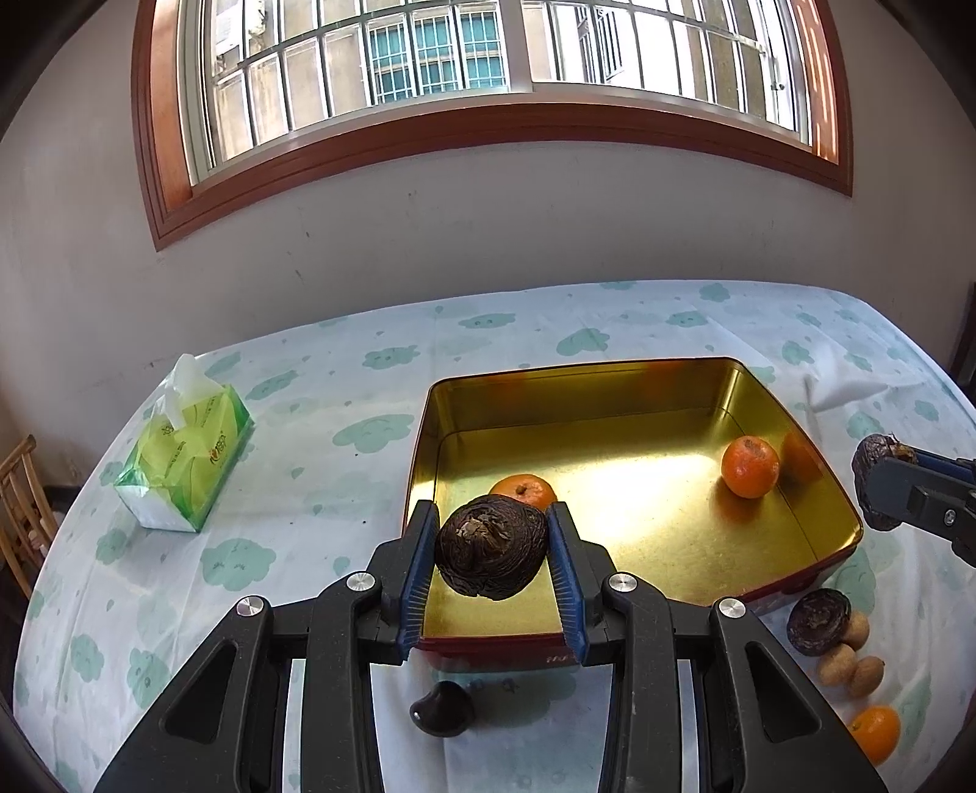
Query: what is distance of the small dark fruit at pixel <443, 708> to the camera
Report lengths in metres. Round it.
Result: 0.12 meters
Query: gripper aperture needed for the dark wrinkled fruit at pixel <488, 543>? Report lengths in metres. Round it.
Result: 0.03 meters
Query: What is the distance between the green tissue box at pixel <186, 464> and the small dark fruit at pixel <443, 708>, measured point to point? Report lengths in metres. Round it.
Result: 0.25 meters
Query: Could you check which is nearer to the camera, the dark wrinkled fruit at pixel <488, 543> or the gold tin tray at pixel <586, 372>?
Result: the dark wrinkled fruit
